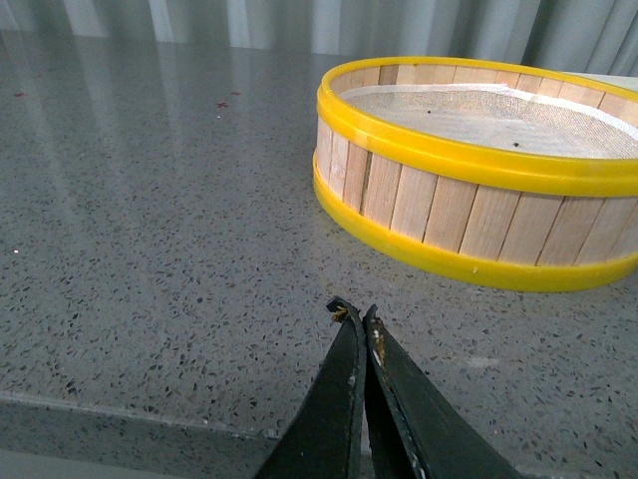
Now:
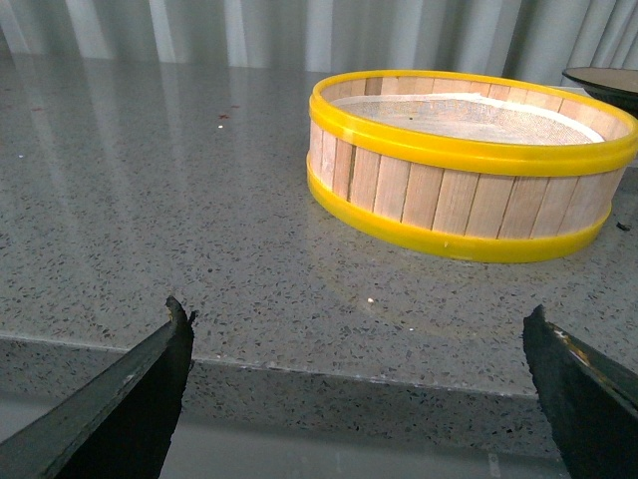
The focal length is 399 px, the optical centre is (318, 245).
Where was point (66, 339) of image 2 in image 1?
[21, 395]
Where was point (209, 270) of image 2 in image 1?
[199, 300]
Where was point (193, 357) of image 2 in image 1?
[175, 422]
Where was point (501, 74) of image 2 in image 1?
[521, 58]
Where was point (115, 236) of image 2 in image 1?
[92, 253]
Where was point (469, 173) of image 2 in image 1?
[508, 190]
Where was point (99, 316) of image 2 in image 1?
[64, 363]
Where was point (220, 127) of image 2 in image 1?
[218, 117]
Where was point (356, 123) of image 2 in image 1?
[371, 124]
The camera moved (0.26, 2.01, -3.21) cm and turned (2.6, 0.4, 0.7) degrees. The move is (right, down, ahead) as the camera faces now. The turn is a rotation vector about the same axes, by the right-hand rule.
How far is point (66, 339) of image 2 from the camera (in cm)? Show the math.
In image 1: (21, 395)
Lens distortion: small
Without the rotation = (21, 395) rotated by (-2.6, -0.4, -0.7) degrees = (13, 421)
Disparity in y = 421 - 339 = 82 px
Pixels from centre = 421 - 245 = 176 px
Depth = (focal length * move down - pixels from centre * move ahead) / disparity = (399 * 2.01 - 176 * (-3.21)) / 82 = (801.99 - (-564.96)) / 82 = 1366.95 / 82 = 16.7 cm
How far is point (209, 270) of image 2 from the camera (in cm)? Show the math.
In image 1: (199, 300)
Lens distortion: small
Without the rotation = (199, 300) rotated by (-2.6, -0.4, -0.7) degrees = (196, 320)
Disparity in y = 320 - 270 = 50 px
Pixels from centre = 320 - 245 = 75 px
Depth = (focal length * move down - pixels from centre * move ahead) / disparity = (399 * 2.01 - 75 * (-3.21)) / 50 = (801.99 - (-240.75)) / 50 = 1042.74 / 50 = 20.9 cm
